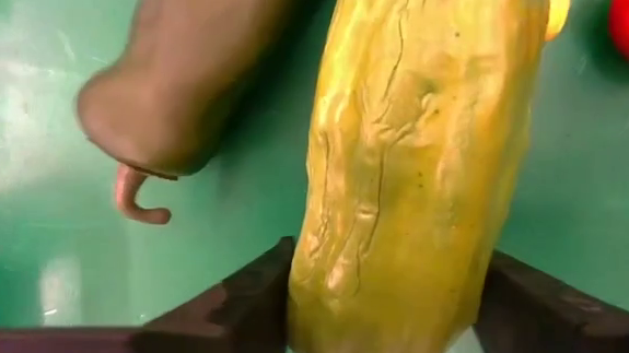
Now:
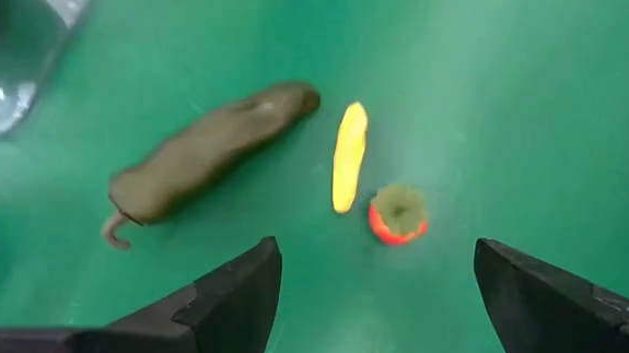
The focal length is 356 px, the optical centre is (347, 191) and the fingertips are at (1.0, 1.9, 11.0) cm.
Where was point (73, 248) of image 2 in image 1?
[96, 240]
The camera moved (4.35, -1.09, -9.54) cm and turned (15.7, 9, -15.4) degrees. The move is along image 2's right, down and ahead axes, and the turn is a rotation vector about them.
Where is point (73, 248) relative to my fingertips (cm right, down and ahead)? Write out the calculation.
In image 1: (96, 240)
Lens distortion: small
With the camera's turn undone = (96, 240) rotated by (-15.7, -9, 15.4) degrees = (-36, 266)
Shift in x = -36 - 73 = -109 px
Pixels from centre = -36 - 347 = -383 px
Depth = (focal length * move right - pixels from centre * move ahead) / shift = (356 * 4.35 - (-383) * (-9.54)) / (-109) = (1548.6 - 3653.82) / (-109) = -2105.22 / (-109) = 19.3 cm
Right of the camera ≈ -15.1 cm
Down from the camera ≈ 3.1 cm
Offset = (right, down, depth) - fingertips = (-15.1, 3.1, 19.3) - (1.0, 1.9, 11.0) = (-16.1, 1.2, 8.3) cm
Is that point where the fingertips would close? no
